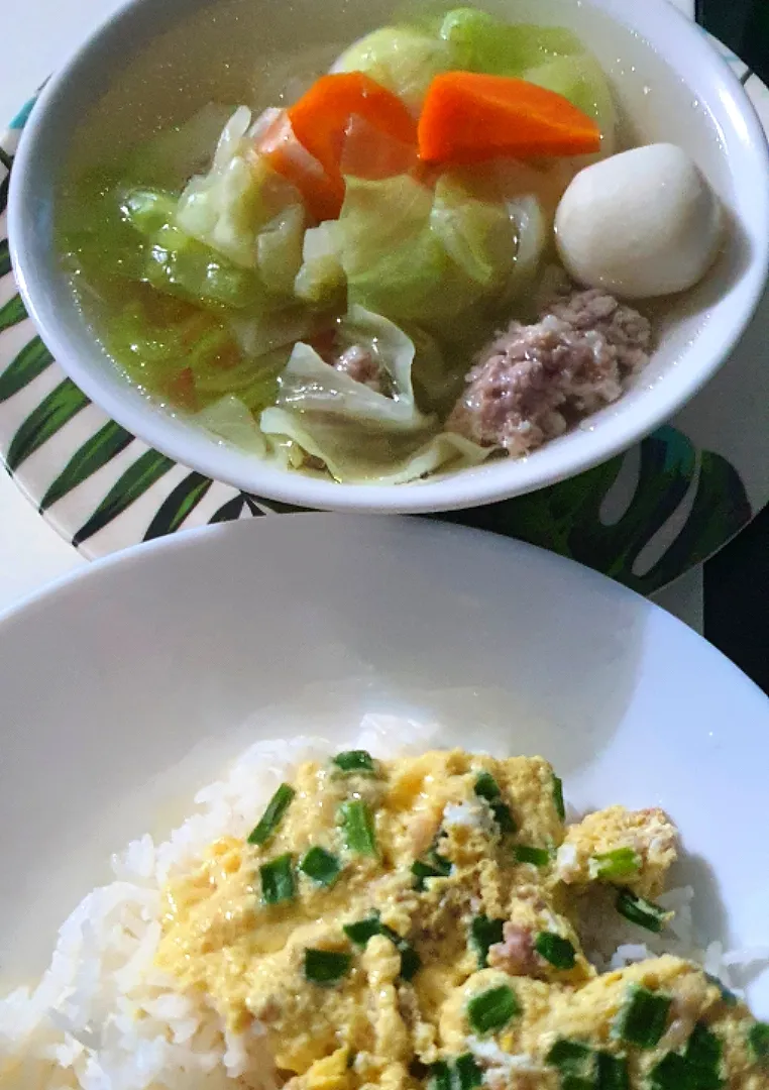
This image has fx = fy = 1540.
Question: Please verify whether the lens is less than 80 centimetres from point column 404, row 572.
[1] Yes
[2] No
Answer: [1]

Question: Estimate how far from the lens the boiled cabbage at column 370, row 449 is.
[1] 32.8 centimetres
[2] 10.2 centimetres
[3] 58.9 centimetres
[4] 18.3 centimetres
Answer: [1]

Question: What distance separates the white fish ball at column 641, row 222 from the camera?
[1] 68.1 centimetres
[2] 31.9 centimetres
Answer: [2]

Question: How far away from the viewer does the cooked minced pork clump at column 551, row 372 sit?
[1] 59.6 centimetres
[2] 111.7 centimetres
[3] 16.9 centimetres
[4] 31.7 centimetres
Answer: [4]

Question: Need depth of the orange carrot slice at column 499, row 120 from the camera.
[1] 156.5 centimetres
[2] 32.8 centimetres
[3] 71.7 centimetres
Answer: [2]

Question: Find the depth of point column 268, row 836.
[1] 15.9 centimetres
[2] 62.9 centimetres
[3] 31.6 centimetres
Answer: [3]

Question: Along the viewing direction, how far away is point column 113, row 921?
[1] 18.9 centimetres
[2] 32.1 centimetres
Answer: [2]

